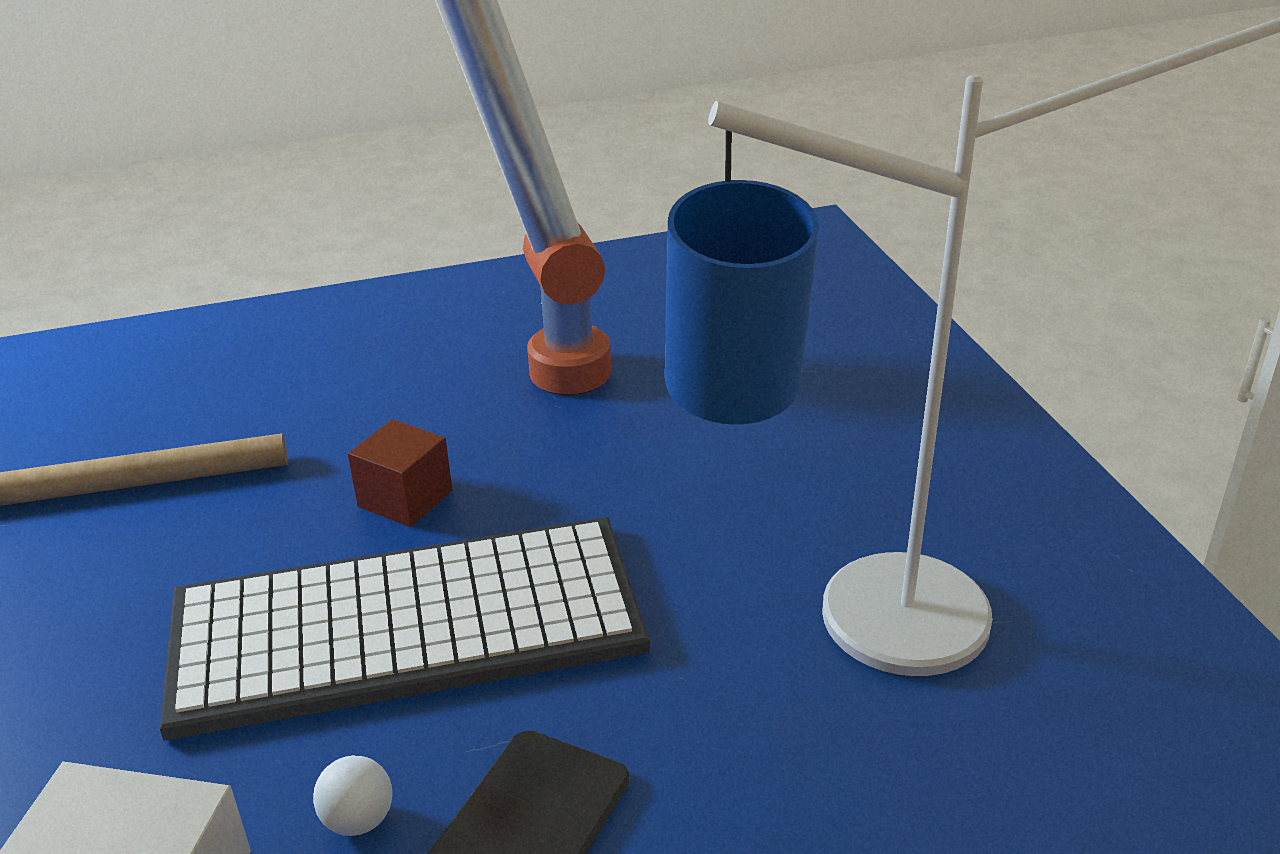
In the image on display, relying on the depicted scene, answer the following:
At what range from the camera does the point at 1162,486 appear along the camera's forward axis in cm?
223.7

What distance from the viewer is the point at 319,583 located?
869 mm

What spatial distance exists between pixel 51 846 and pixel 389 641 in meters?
0.23

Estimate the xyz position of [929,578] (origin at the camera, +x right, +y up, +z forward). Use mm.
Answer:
(193, -101, 862)

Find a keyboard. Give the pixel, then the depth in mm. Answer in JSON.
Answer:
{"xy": [396, 626], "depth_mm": 832}

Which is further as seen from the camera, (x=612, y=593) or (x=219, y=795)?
(x=612, y=593)

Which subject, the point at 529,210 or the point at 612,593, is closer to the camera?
the point at 612,593

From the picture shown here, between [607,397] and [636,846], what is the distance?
44.7cm

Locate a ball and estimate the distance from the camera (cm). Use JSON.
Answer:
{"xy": [352, 795], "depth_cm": 69.5}

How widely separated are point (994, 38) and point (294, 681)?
3848 mm

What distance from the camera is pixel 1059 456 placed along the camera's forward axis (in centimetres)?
99.4

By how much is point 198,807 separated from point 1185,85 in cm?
381.9

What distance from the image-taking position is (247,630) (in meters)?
0.83

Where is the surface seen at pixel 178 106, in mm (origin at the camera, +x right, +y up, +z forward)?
(-1238, 860, 3462)

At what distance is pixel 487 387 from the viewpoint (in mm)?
1093

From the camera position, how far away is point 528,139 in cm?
95.5

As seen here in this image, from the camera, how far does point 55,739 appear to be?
2.567ft

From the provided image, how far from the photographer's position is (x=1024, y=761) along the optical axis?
0.75 m

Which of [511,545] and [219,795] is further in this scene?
[511,545]
